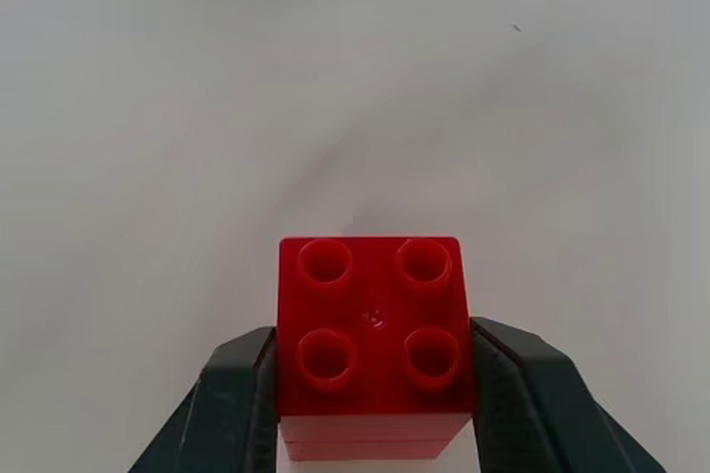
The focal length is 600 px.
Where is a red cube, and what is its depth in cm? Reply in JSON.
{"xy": [374, 328], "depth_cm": 9.0}
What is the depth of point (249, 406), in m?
0.069
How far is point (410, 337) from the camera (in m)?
0.088
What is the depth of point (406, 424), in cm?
9.1
